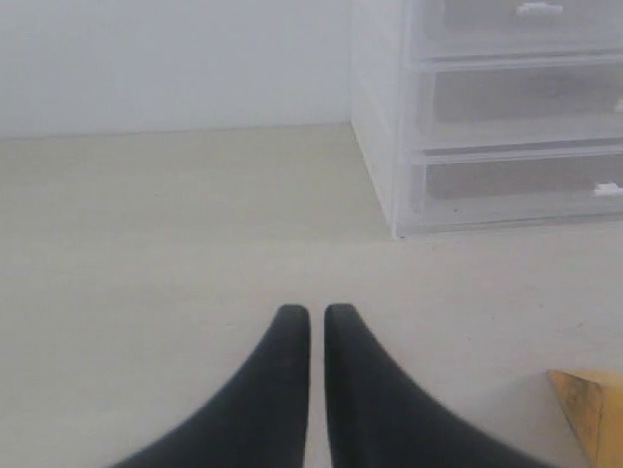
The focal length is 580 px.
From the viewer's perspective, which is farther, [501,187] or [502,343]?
[501,187]

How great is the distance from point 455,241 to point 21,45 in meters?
0.492

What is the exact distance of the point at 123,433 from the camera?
13.27 inches

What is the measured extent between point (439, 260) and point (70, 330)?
0.912 feet

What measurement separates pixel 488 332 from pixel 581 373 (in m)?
0.071

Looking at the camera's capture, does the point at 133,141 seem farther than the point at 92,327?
Yes

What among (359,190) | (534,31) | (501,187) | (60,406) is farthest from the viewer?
(359,190)

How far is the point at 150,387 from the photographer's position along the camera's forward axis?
36.4cm

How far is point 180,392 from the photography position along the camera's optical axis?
36.0cm

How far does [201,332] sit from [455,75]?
26.0cm

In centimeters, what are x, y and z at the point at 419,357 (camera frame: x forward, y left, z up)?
(37.7, -7.0, -8.0)

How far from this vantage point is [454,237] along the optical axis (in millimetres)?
488

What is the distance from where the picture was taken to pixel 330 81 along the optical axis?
65.1 cm

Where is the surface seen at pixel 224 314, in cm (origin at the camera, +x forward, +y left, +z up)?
(41.6, 6.2, -5.8)

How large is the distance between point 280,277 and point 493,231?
18.8 centimetres

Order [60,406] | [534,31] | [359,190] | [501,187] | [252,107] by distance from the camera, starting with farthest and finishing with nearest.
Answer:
[252,107], [359,190], [501,187], [534,31], [60,406]

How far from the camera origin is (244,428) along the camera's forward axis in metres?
0.071

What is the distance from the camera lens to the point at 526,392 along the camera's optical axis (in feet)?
1.152

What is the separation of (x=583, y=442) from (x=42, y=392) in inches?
12.37

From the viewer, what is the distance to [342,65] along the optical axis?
2.102ft

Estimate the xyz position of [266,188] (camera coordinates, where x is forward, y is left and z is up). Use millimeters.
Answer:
(569, 44, 45)

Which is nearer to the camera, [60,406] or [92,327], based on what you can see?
[60,406]

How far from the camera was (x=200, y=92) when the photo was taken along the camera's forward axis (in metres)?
0.652
